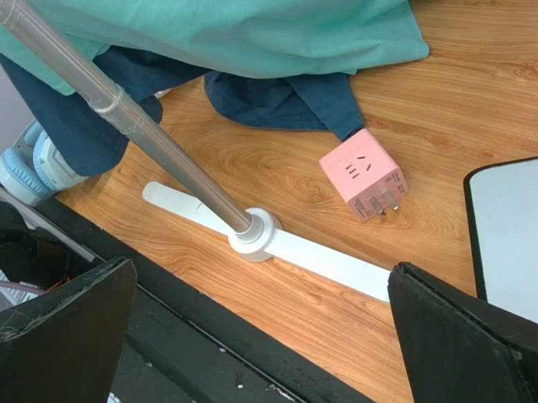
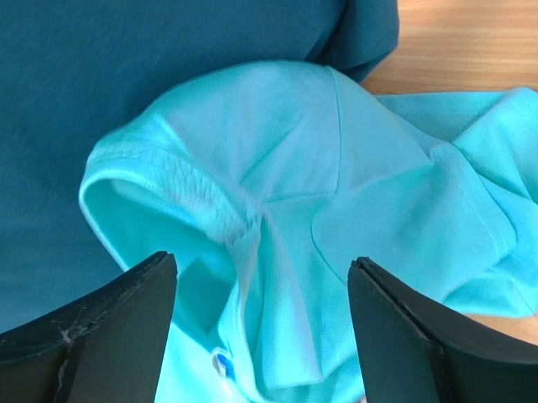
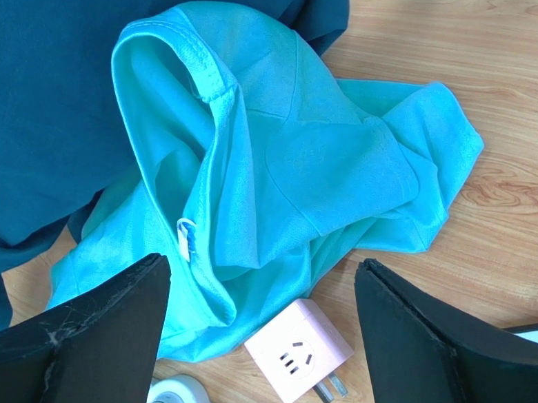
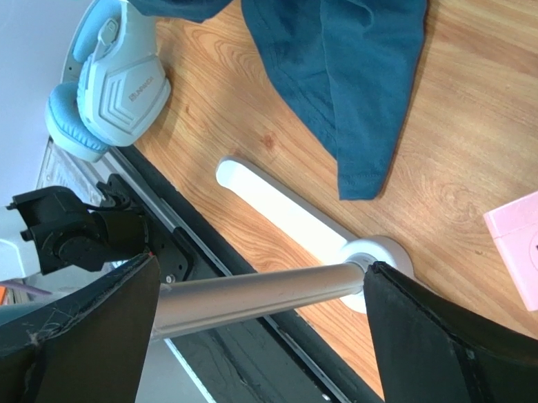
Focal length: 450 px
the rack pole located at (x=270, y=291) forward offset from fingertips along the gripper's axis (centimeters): 3.7
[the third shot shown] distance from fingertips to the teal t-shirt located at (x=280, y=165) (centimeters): 18.4
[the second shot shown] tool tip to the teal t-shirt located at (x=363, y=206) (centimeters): 12.3
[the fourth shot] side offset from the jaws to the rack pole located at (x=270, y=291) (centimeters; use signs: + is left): -0.6
